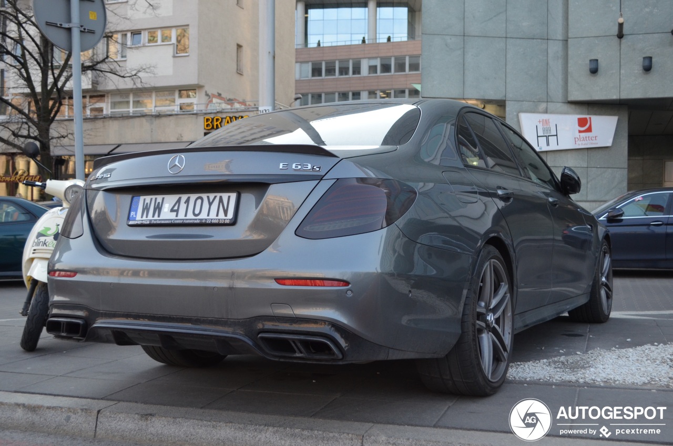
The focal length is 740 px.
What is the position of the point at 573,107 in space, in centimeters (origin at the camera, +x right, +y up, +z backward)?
(679, 330, -2114)

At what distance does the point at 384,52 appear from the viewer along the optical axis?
65.2 metres

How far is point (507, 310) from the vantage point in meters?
3.91

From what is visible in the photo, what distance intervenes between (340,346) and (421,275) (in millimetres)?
464

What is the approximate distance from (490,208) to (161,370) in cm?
222

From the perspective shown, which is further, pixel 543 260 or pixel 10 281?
pixel 10 281

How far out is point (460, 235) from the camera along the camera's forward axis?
335 centimetres

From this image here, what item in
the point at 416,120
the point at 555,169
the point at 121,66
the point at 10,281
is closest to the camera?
the point at 416,120

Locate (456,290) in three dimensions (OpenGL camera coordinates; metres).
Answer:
(0.53, -0.30, -3.27)

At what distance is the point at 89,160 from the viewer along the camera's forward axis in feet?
124

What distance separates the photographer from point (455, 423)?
124 inches

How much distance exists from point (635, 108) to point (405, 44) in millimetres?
44351

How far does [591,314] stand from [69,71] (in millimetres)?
30951

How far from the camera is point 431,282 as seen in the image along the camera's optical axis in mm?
3102

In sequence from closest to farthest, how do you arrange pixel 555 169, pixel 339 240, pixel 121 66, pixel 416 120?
pixel 339 240 < pixel 416 120 < pixel 555 169 < pixel 121 66

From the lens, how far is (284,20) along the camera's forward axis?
47688 millimetres

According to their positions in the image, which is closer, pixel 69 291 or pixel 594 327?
pixel 69 291

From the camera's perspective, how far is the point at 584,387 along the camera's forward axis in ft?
12.2

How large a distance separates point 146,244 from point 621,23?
19.6 meters

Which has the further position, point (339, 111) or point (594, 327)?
point (594, 327)

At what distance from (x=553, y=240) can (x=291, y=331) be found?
2.36 metres

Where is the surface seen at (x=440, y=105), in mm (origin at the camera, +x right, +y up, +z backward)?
(556, 623, -3938)

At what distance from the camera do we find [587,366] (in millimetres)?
4246
